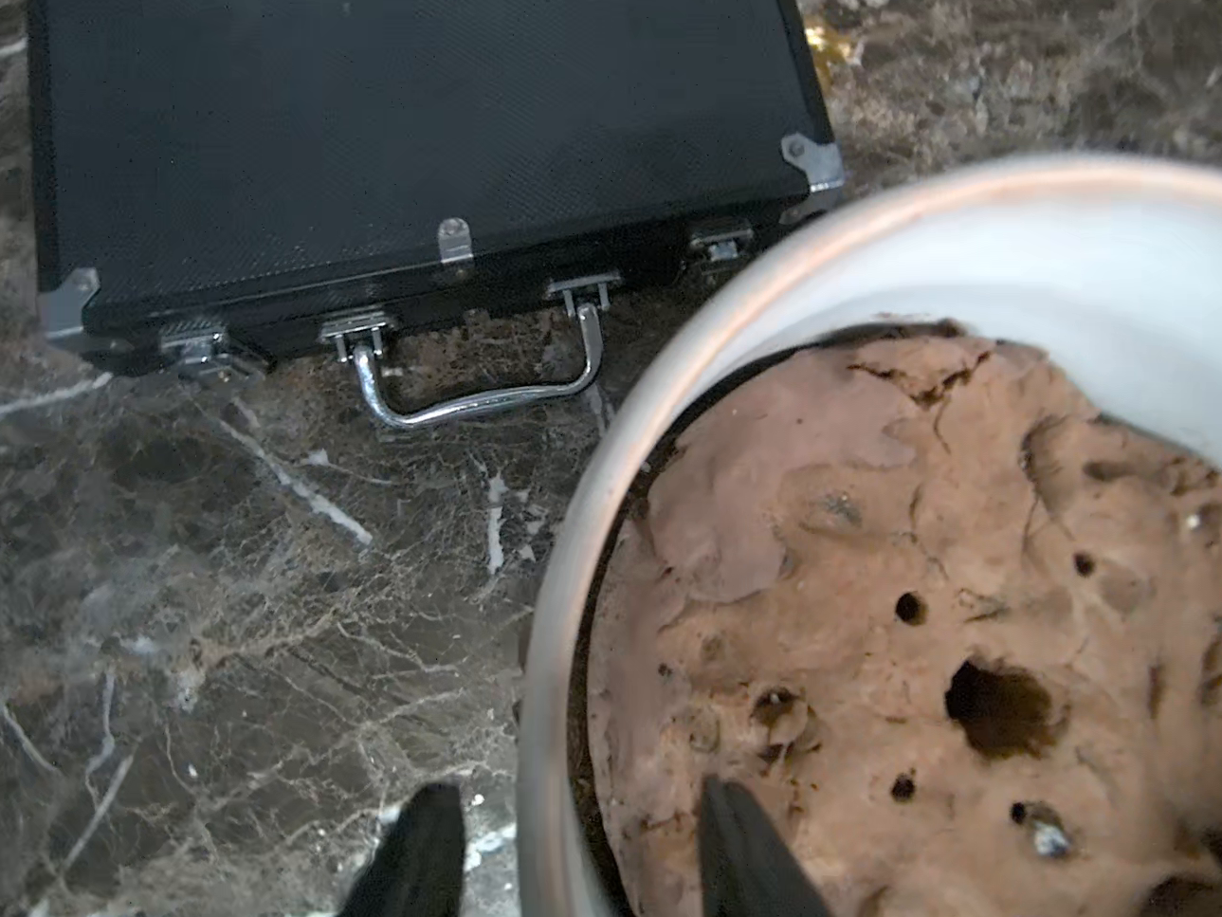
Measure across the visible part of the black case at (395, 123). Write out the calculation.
Actual span ≈ 29.6 cm
Edges: (34, 136), (824, 109)
Span in the image = √((824 − 34)² + (136 − 109)²) = 790 px
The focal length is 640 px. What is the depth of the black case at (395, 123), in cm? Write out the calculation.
Depth = focal length × actual span ÷ span in the image = 640 × 29.6 ÷ 790 = 24.0 cm
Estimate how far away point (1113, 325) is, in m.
0.152
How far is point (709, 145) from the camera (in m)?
0.240
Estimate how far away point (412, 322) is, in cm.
27.1
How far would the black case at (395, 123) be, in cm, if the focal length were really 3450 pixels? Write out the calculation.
Depth = focal length × actual span ÷ span in the image = 3450 × 29.6 ÷ 790 = 129.3 cm
